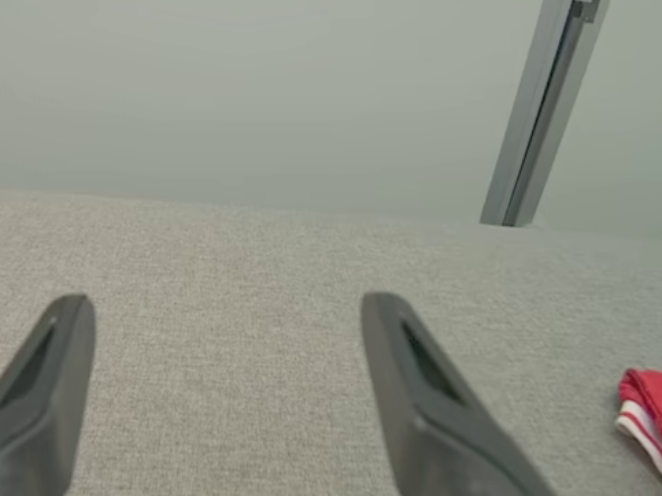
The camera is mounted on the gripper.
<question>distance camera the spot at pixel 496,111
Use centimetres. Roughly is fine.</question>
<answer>About 72 centimetres.</answer>
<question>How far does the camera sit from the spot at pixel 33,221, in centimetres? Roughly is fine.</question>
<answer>About 40 centimetres.</answer>
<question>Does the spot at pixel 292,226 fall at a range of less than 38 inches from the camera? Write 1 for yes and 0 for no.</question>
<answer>1</answer>
